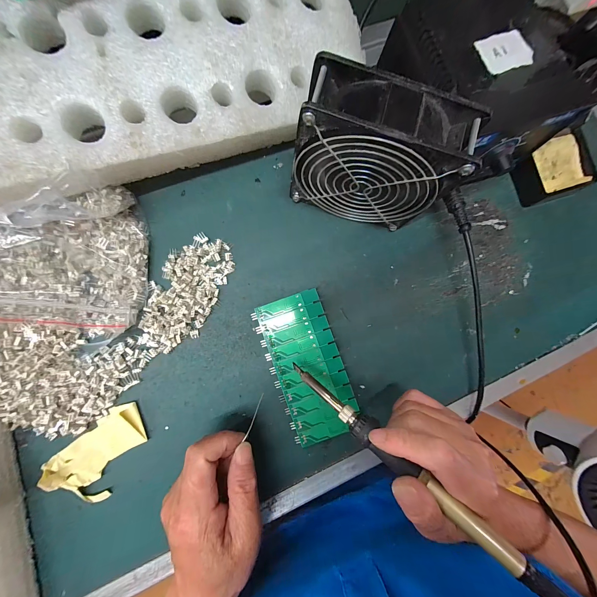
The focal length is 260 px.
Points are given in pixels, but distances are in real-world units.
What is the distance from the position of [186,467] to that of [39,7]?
0.336 meters

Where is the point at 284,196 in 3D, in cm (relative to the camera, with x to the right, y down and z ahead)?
(-1.4, -10.5, 26.7)

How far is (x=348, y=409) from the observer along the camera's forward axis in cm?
20.3

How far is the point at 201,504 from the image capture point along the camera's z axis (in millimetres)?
174

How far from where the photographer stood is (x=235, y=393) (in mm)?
250

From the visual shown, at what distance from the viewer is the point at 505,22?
0.210 metres

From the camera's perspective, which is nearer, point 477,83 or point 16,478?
point 477,83

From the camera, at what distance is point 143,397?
0.794 feet

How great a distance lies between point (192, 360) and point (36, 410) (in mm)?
128

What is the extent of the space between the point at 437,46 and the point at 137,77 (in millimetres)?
235

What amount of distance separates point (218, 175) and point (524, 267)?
0.344 meters

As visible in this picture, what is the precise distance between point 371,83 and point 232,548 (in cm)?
31.7

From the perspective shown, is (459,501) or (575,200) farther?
(575,200)

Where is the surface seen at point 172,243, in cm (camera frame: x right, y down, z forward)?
(-12.4, -5.4, 25.4)

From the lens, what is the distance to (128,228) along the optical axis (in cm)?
23.9

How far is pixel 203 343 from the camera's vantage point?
0.251 meters

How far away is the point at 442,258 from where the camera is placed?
0.281 m

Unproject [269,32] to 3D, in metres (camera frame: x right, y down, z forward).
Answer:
(-0.024, -0.219, 0.214)

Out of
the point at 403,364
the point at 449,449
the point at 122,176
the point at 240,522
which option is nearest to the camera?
the point at 449,449

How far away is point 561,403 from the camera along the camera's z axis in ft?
3.695

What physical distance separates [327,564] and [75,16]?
0.455 metres

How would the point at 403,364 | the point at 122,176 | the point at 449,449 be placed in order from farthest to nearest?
the point at 403,364
the point at 122,176
the point at 449,449
